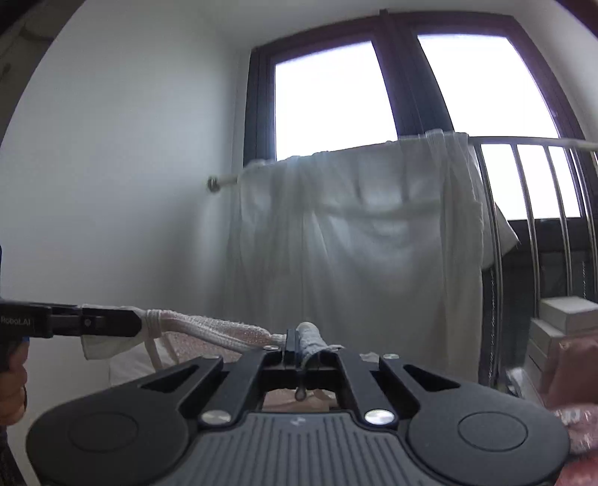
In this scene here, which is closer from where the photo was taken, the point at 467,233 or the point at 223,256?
the point at 467,233

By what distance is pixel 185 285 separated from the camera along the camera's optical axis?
85.8 cm

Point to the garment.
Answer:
(209,330)

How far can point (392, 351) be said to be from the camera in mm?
728

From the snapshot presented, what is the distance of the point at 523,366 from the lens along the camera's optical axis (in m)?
0.567

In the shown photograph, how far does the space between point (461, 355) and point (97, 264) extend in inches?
37.30

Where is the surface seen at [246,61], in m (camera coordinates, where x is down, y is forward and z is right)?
(-1.125, 1.183, -0.287)

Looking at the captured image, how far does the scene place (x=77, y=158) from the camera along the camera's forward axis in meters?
0.517

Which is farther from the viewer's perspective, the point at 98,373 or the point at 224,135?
the point at 224,135

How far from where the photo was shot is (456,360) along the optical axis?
59.3 cm

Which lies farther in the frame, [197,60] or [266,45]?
[266,45]

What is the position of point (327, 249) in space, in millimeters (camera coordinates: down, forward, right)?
(-58, 810, 82)

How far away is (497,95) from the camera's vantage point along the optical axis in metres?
0.742

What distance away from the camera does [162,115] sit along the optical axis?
0.776 metres

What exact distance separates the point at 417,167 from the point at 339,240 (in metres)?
0.321

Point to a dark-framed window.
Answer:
[407,86]

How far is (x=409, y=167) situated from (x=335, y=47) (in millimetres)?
832

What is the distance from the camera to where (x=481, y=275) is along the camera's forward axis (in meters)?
0.593

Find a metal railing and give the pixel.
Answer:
(523, 141)

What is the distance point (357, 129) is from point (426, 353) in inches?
32.63
